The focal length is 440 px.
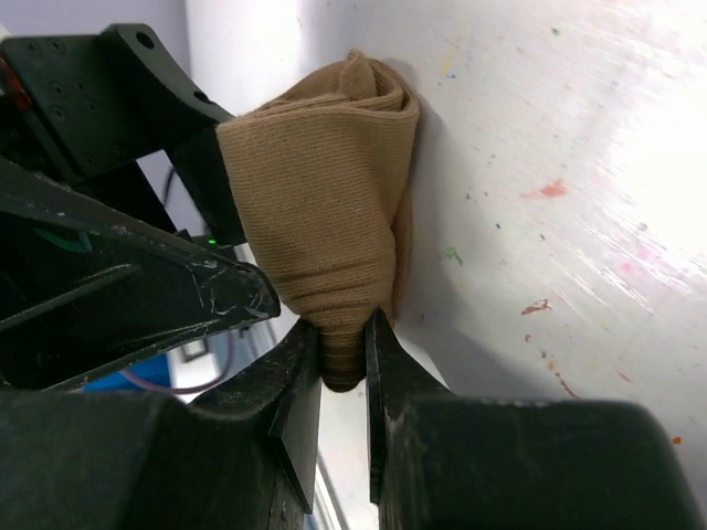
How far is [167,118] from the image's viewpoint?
0.18m

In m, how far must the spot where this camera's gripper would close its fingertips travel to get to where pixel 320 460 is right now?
0.19

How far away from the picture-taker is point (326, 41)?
0.572ft

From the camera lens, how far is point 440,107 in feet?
0.38

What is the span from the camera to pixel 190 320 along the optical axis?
0.11 m

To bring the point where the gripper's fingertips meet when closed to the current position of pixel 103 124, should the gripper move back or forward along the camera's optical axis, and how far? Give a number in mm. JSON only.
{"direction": "forward", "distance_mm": 20}

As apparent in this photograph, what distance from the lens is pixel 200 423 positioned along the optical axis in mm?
41

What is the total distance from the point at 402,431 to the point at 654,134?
0.210 feet

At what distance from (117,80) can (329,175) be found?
0.12 metres

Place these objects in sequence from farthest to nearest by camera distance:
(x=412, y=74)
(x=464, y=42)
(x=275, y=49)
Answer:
(x=275, y=49)
(x=412, y=74)
(x=464, y=42)

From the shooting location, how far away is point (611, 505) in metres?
0.03

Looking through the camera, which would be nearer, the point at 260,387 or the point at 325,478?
the point at 260,387

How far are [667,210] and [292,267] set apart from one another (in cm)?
8.9

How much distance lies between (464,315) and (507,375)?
0.02m

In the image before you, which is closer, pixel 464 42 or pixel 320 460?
pixel 464 42

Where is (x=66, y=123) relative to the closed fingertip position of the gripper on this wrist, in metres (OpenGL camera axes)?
(-0.103, 0.069, -0.008)

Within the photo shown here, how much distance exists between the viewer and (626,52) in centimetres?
7.1

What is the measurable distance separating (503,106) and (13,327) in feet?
0.47

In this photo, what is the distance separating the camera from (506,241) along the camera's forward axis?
10.3 centimetres

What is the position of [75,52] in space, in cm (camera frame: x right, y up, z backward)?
(-11.1, 8.1, -16.6)

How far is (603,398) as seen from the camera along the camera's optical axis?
8.7 centimetres

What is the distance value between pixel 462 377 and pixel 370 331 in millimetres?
33

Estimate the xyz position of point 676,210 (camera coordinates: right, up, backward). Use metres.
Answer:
(0.050, 0.008, -0.068)

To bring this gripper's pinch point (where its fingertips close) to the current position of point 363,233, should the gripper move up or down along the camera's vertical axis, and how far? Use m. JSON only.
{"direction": "up", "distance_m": 0.027}

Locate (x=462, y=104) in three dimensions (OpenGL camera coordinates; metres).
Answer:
(0.025, 0.040, -0.109)

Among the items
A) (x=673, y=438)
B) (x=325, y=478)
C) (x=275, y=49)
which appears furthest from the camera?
(x=325, y=478)

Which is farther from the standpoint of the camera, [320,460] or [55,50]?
[320,460]
